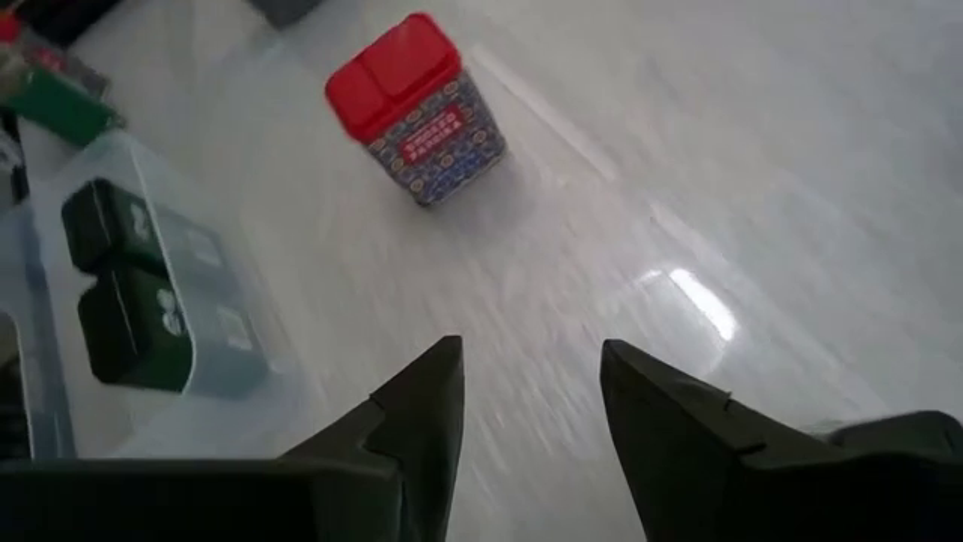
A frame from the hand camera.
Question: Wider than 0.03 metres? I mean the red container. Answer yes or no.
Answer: Yes

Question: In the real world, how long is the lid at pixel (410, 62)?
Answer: 0.063 metres

